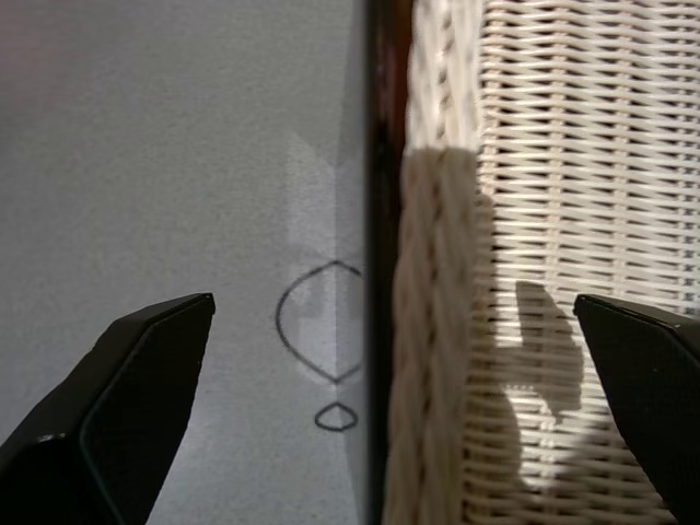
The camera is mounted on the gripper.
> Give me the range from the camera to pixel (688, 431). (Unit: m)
0.072 meters
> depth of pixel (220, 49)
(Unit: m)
0.559 meters
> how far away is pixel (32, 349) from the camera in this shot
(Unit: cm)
55.9 centimeters
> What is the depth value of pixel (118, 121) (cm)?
57.3 centimeters
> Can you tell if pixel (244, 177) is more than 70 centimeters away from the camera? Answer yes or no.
no
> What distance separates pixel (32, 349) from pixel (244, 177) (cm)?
36.3 centimeters
